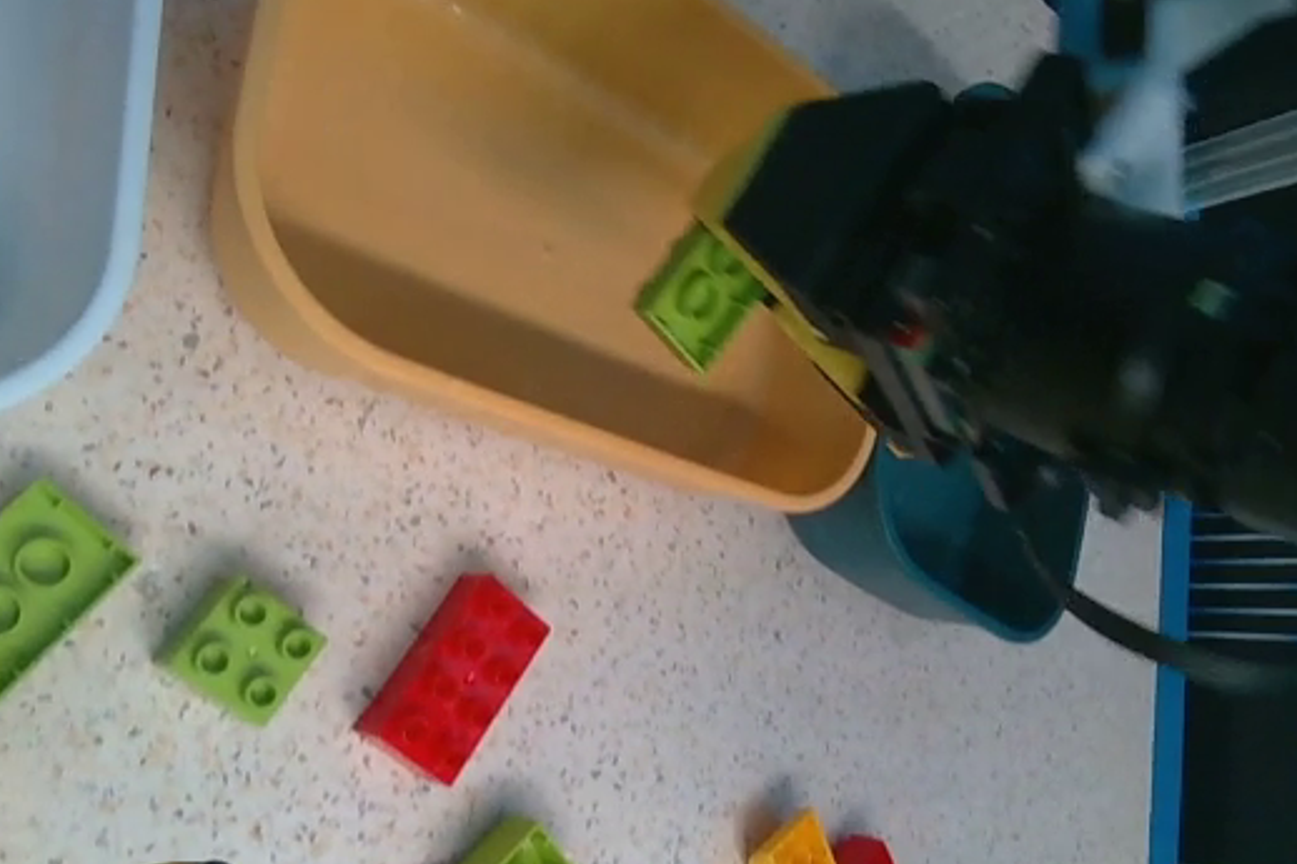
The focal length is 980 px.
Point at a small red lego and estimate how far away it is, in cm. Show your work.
Location: (464, 667)
Edges: (402, 756), (508, 592)
Size in pixels = sqrt((508 - 402)^2 + (756 - 592)^2) = 195 px
Actual size: about 6.2 cm
Distance = focal length * actual size / size in pixels = 980 * 6.2 / 195 = 31.2 cm
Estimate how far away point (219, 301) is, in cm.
28.6
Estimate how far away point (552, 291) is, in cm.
35.7
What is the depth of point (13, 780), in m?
0.250
